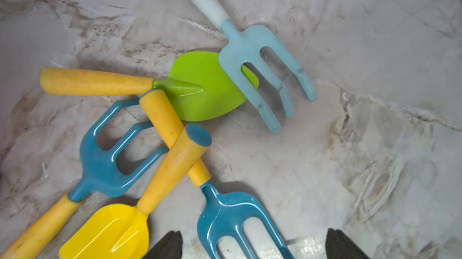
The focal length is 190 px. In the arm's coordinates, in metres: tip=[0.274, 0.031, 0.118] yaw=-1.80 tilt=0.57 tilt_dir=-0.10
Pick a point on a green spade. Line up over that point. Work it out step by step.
Green spade: at (205, 87)
Spot straight below the gripper: (265, 193)
Offset right in the image ≈ -0.064 m
Offset up in the image ≈ 0.104 m
Image right, in the arm's axes = (cos(yaw), sin(yaw)) = (cos(-1.80), sin(-1.80)) = (-0.227, -0.974)
Image up, in the arm's axes = (-sin(yaw), cos(yaw)) = (0.974, -0.227)
Move = offset right * image right + offset up * image up = -0.064 * (-0.227, -0.974) + 0.104 * (0.974, -0.227) = (0.116, 0.039) m
Target = tip + move = (0.274, 0.031) + (0.116, 0.039) = (0.390, 0.070) m
Distance to move = sqrt(0.116^2 + 0.039^2) = 0.122 m
Already lined up (within 0.02 m)? 0.122 >= 0.02, so no
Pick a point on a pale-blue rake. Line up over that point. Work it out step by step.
Pale-blue rake: at (252, 49)
Spot straight below the gripper: (265, 193)
Offset right in the image ≈ -0.013 m
Offset up in the image ≈ 0.139 m
Image right, in the arm's axes = (cos(yaw), sin(yaw)) = (cos(-1.80), sin(-1.80)) = (-0.227, -0.974)
Image up, in the arm's axes = (-sin(yaw), cos(yaw)) = (0.974, -0.227)
Move = offset right * image right + offset up * image up = -0.013 * (-0.227, -0.974) + 0.139 * (0.974, -0.227) = (0.138, -0.019) m
Target = tip + move = (0.274, 0.031) + (0.138, -0.019) = (0.412, 0.012) m
Distance to move = sqrt(0.138^2 + (-0.019)^2) = 0.139 m
Already lined up (within 0.02 m)? 0.139 >= 0.02, so no
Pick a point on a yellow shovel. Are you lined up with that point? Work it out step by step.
Yellow shovel: at (109, 245)
Spot straight below the gripper: (265, 193)
Offset right in the image ≈ -0.166 m
Offset up in the image ≈ -0.053 m
Image right, in the arm's axes = (cos(yaw), sin(yaw)) = (cos(-1.80), sin(-1.80)) = (-0.227, -0.974)
Image up, in the arm's axes = (-sin(yaw), cos(yaw)) = (0.974, -0.227)
Move = offset right * image right + offset up * image up = -0.166 * (-0.227, -0.974) + (-0.053) * (0.974, -0.227) = (-0.014, 0.174) m
Target = tip + move = (0.274, 0.031) + (-0.014, 0.174) = (0.260, 0.205) m
Distance to move = sqrt((-0.014)^2 + 0.174^2) = 0.175 m
Lined up (within 0.02 m)? 0.175 >= 0.02, so no
